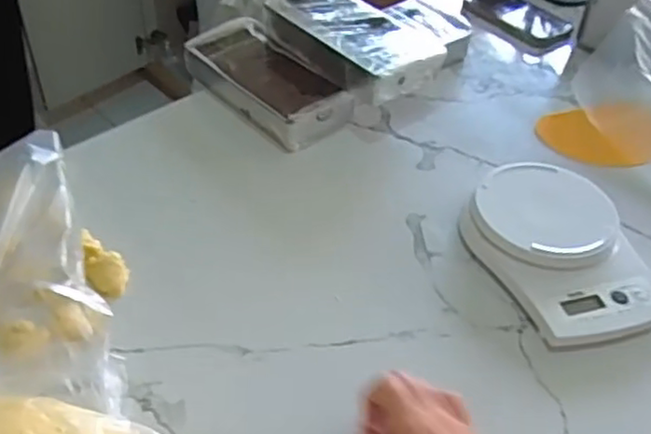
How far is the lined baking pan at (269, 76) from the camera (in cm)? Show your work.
Opposite edges: (200, 33), (329, 134)
Real size ≈ 19.3 cm
Apparent size = √((329 - 200)² + (134 - 33)²) = 164 px
Focal length ≈ 660 px
Depth = focal length × real size / apparent size = 660 × 19.3 / 164 = 77.7 cm
